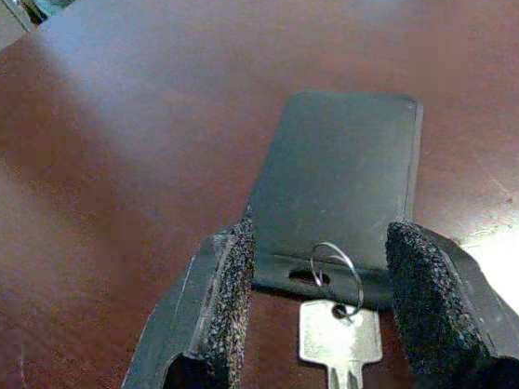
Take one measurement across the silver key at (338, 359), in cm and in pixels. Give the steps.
Actual size ~ 2.3 cm
Opposite edges: (300, 359), (381, 359)
Apparent size = 381 - 300 = 81 px
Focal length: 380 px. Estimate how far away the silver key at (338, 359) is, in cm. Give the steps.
Distance from the camera = focal length * actual size / apparent size = 380 * 2.3 / 81 = 10.8 cm
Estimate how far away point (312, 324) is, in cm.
11.4
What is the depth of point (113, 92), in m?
0.229
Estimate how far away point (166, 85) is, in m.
0.223
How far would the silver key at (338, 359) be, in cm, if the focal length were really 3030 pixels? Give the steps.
Distance from the camera = focal length * actual size / apparent size = 3030 * 2.3 / 81 = 86.0 cm
